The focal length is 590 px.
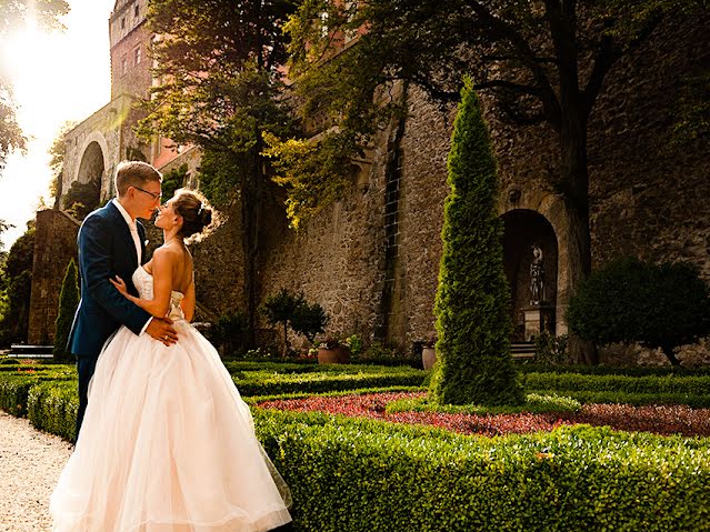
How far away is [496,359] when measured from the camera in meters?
4.86

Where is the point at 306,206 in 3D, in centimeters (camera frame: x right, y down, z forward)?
(-113, -139, 1374)

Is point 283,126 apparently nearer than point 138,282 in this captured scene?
No

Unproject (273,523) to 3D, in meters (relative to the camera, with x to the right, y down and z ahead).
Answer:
(-0.40, 1.26, 2.89)

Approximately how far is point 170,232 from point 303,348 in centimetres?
1591

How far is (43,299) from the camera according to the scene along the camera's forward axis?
71.1 ft

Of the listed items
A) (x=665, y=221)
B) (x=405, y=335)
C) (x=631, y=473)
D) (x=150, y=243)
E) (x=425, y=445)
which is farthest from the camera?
(x=150, y=243)

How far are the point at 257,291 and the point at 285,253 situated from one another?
100 inches

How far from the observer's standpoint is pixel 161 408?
107 inches

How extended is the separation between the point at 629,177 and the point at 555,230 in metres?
1.79

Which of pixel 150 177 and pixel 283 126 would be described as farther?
pixel 283 126

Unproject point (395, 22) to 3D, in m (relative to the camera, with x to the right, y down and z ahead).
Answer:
(0.72, -4.39, 10.77)

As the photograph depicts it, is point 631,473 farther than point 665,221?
No

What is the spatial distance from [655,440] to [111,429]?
2.91 m

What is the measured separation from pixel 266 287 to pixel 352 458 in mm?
20696

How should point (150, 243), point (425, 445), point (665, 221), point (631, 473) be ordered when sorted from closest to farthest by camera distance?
1. point (631, 473)
2. point (425, 445)
3. point (665, 221)
4. point (150, 243)

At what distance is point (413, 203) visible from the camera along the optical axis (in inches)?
643

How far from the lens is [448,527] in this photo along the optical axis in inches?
108

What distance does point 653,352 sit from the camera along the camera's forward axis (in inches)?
421

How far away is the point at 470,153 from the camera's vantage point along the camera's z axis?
16.8 ft

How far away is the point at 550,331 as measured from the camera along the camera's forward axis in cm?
1327

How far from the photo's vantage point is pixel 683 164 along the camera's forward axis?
1047 cm

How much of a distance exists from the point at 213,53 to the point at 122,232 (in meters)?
18.4
